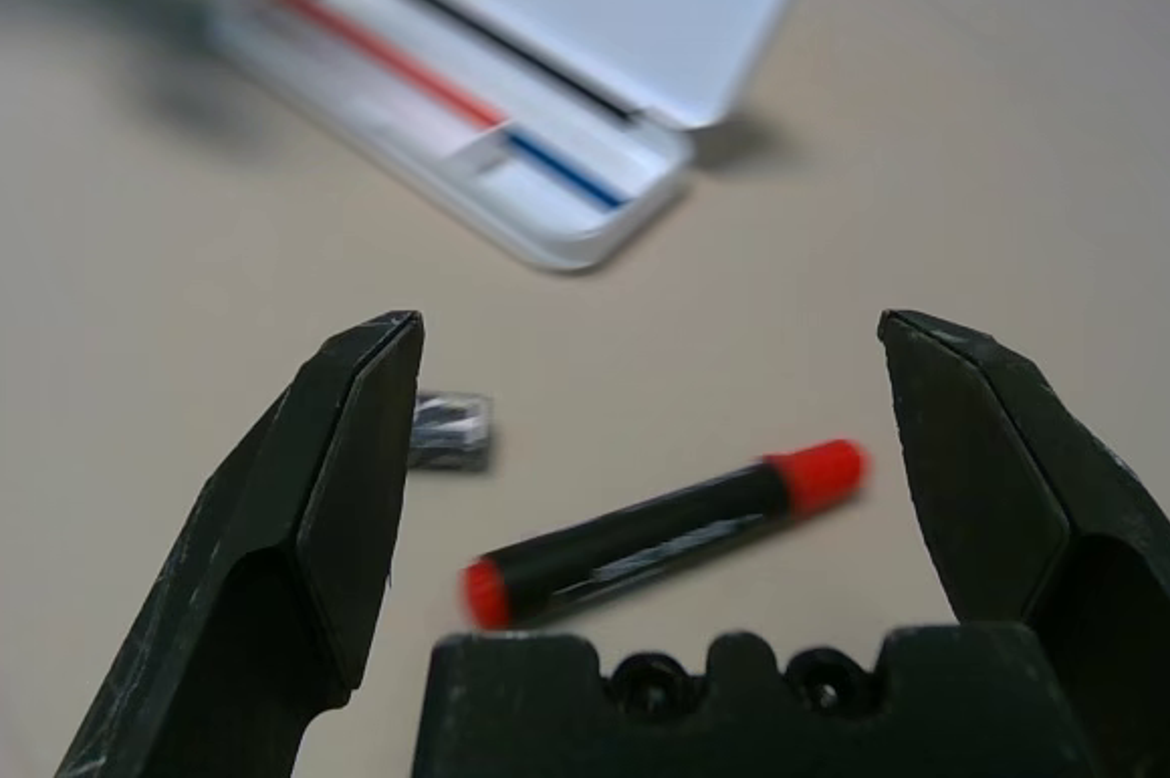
Q: distance from camera to the marker, in mm? Tell me briefly.
A: The camera is separated from the marker by 192 millimetres.
Q: Width across the marker, please. Report lengths in mm. Tell me briefly.
A: The marker has a width of 16 millimetres.
